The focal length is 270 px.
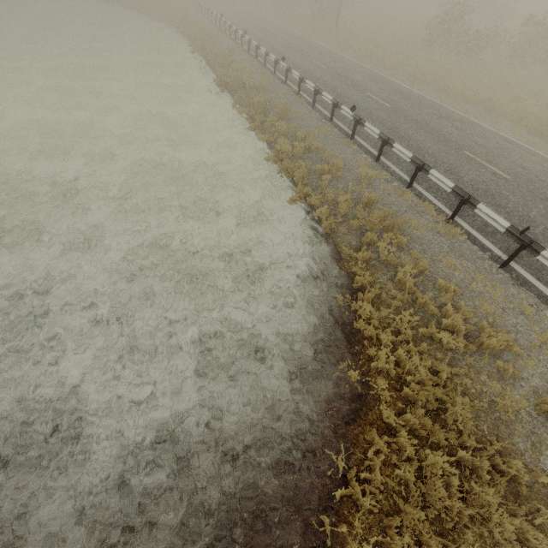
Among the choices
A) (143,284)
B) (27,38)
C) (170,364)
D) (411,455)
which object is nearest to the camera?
(411,455)

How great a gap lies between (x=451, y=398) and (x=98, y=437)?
6473mm

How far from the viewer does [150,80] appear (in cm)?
1823

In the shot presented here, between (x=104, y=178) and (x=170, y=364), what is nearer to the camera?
(x=170, y=364)

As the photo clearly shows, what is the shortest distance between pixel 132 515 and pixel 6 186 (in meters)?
11.6

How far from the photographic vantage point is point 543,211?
29.1ft

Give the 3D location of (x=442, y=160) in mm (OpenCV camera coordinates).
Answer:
(6702, -4519, 10914)

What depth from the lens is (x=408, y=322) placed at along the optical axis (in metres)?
6.37

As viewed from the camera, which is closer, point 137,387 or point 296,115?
point 137,387

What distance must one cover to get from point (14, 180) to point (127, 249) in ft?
20.8

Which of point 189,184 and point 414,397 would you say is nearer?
point 414,397

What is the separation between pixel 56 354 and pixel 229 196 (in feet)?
22.6

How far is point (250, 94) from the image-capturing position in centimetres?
1515

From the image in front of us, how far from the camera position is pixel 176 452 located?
186 inches

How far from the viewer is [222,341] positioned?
616 centimetres

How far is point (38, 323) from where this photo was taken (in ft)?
20.6

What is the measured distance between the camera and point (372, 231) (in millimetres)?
8172

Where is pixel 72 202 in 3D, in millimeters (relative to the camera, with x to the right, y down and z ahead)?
(-6922, -2454, 9406)

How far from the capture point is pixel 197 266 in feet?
25.2

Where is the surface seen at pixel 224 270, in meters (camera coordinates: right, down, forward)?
(-1.37, -0.11, 7.62)

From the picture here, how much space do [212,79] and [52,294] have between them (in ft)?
58.3

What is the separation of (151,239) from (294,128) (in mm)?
8702

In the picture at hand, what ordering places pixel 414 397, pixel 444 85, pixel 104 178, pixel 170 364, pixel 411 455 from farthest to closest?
pixel 444 85 > pixel 104 178 > pixel 170 364 > pixel 414 397 > pixel 411 455
